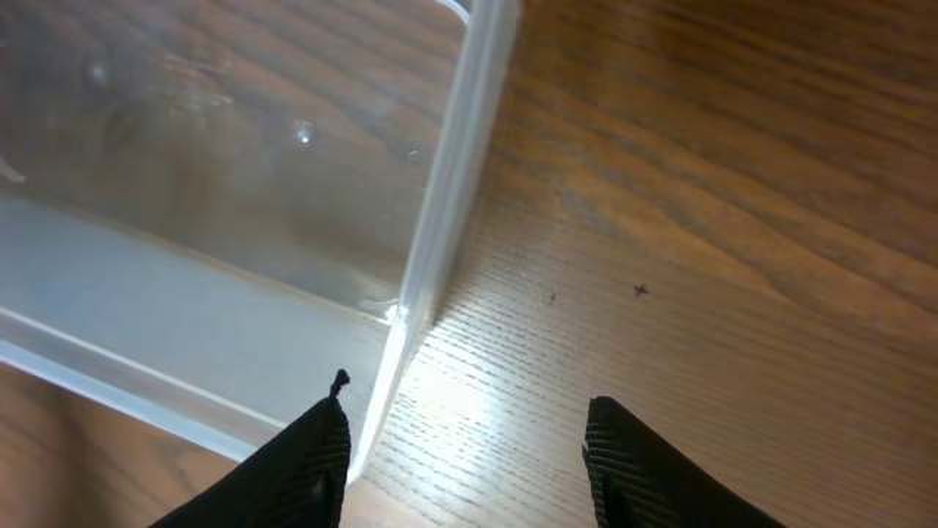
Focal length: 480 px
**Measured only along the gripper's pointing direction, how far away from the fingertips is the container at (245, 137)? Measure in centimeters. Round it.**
Around 17 cm forward.

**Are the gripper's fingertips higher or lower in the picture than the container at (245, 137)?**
The gripper's fingertips are lower in the picture.

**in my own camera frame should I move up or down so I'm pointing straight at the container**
Looks like up.

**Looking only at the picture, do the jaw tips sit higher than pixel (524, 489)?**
Yes.

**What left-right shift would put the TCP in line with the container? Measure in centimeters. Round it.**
11 cm left to line up with the container.

